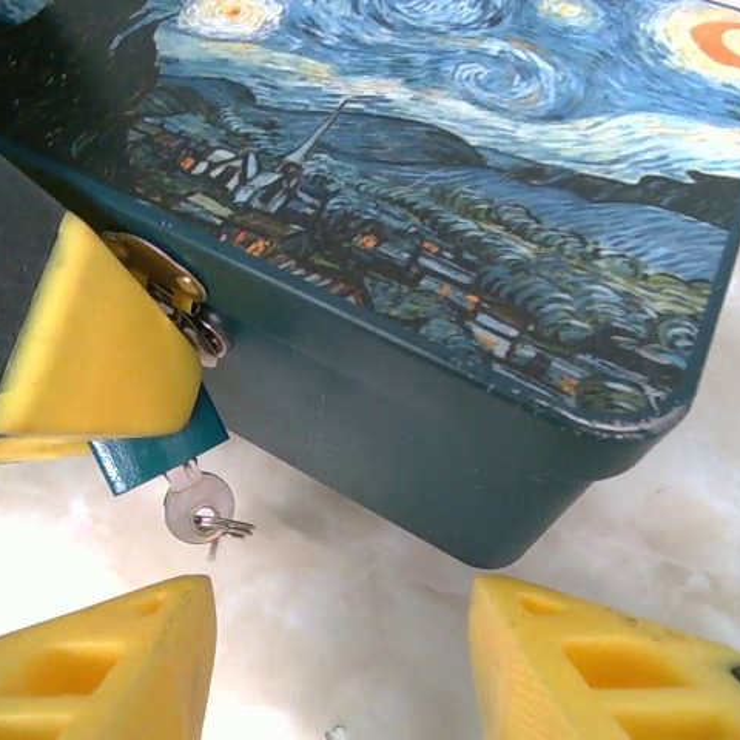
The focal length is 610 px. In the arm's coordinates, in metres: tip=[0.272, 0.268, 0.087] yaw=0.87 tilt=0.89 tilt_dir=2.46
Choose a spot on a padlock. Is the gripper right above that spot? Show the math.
Padlock: pixel (162, 449)
Where the gripper would land: (348, 628)
Gap right in the image ≈ -0.034 m
Gap up in the image ≈ 0.028 m
Image right, in the arm's axes = (cos(yaw), sin(yaw)) = (cos(0.87), sin(0.87)) = (0.645, 0.764)
Image up, in the arm's axes = (-sin(yaw), cos(yaw)) = (-0.764, 0.645)
Move = gap right · image right + gap up · image up = -0.034 · (0.645, 0.764) + 0.028 · (-0.764, 0.645) = (-0.043, -0.008) m
Target = tip + move = (0.272, 0.268) + (-0.043, -0.008) = (0.229, 0.260) m
Length of the move = √((-0.043)² + (-0.008)²) = 0.044 m
Lined up (within 0.02 m)? 0.044 ≥ 0.02, so no
